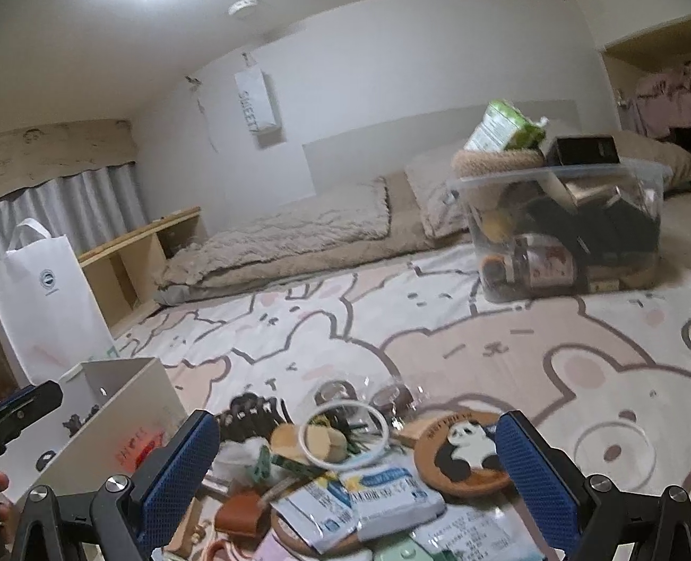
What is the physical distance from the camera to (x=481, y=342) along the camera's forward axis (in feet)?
1.320

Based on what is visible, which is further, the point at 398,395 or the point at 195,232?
the point at 195,232

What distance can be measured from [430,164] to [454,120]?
0.975ft

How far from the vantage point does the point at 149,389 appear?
369 millimetres

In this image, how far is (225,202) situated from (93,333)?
922 mm

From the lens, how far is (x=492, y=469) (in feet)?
0.638

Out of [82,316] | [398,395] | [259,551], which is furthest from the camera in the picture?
[82,316]

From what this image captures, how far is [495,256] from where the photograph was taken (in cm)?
49.0

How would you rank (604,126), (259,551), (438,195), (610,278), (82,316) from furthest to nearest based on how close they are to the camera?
(604,126)
(438,195)
(82,316)
(610,278)
(259,551)

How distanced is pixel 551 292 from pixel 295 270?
67.4 cm

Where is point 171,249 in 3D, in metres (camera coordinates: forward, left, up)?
(1.446, 0.850, 0.172)

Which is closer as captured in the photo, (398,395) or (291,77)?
(398,395)

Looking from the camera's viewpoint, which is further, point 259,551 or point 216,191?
point 216,191

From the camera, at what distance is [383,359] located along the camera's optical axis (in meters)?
0.437

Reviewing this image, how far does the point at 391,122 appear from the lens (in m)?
1.155

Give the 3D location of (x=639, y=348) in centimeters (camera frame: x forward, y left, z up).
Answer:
(26.0, -34.2, -6.6)

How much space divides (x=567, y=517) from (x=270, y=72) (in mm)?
1480

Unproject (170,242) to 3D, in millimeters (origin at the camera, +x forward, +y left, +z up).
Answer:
(1438, 853, 205)

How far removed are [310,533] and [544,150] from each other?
1.786 ft

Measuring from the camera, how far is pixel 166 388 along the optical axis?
1.323 feet

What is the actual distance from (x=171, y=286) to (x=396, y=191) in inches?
33.58

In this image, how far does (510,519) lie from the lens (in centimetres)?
16.4

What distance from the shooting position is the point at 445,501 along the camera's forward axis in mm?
198
